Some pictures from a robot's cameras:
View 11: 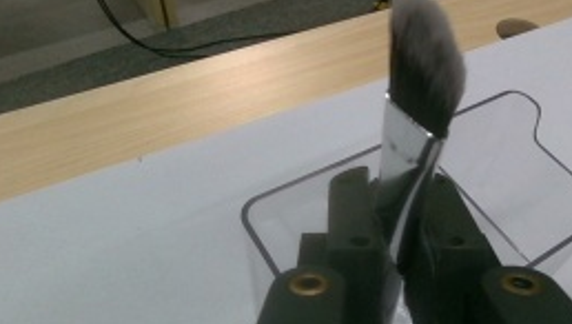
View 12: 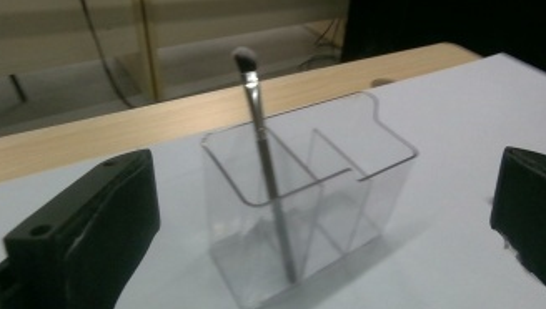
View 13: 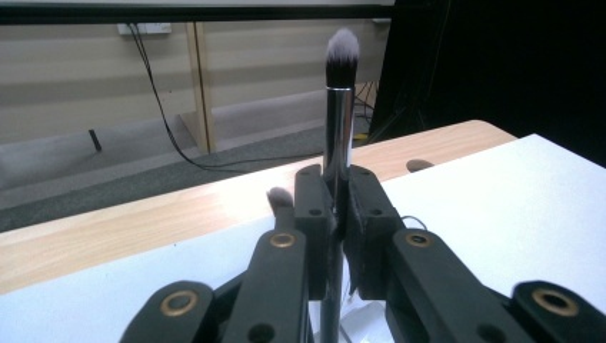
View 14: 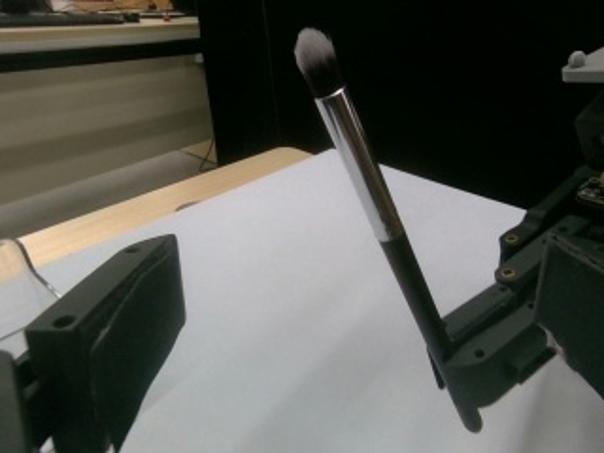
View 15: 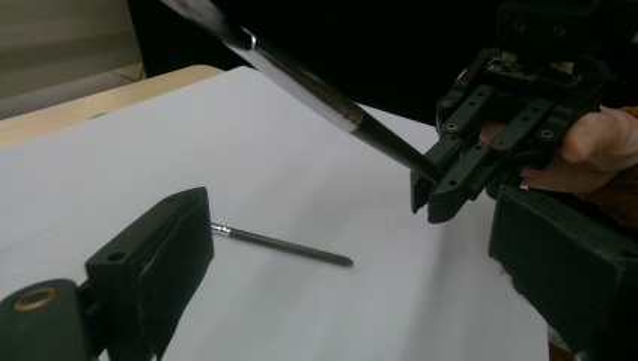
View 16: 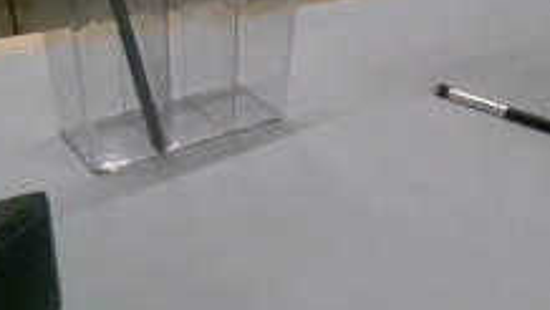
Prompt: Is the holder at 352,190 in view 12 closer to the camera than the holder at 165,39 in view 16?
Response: yes

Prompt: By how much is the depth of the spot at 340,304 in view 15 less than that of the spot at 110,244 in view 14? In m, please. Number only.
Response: 0.170

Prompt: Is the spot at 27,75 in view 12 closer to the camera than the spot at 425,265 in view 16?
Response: no

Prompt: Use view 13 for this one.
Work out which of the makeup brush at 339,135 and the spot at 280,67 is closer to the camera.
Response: makeup brush at 339,135

